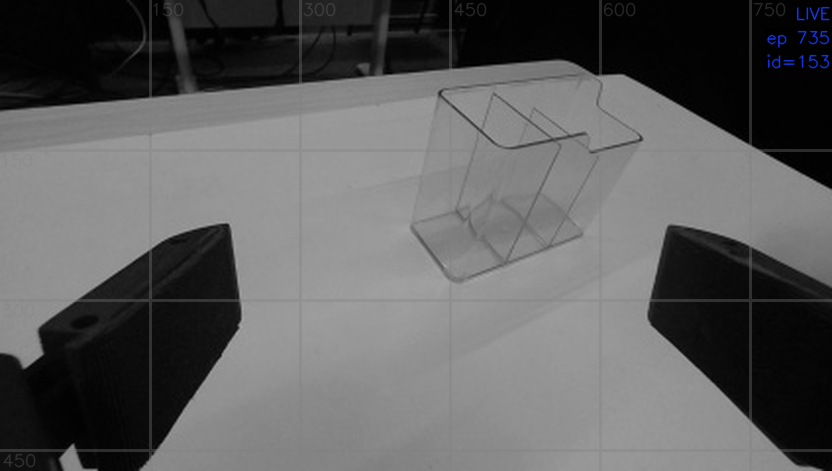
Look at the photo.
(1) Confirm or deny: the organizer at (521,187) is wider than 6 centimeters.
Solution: yep
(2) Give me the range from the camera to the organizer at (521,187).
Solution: I'd say 23.1 centimeters.
